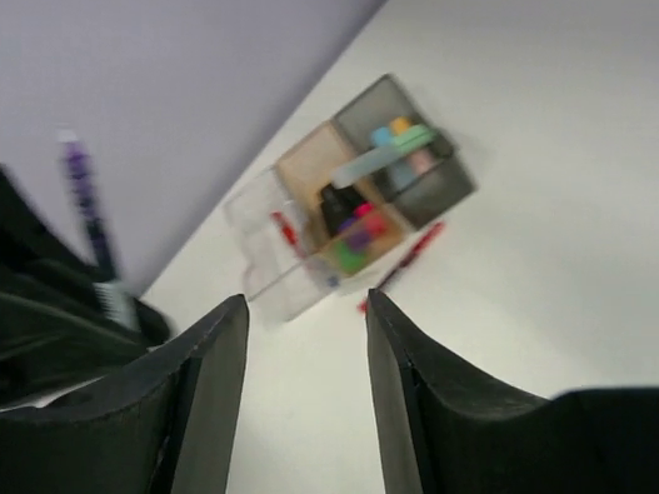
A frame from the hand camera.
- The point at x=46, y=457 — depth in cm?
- 4.6 centimetres
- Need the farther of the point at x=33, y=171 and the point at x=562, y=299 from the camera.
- the point at x=33, y=171
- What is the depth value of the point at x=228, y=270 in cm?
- 62.6 centimetres
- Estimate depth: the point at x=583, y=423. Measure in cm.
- 3.2 centimetres
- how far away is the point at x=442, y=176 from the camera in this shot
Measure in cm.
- 44.2 centimetres
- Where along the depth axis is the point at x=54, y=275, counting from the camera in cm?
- 21.8 centimetres
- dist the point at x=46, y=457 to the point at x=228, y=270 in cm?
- 58.9 centimetres
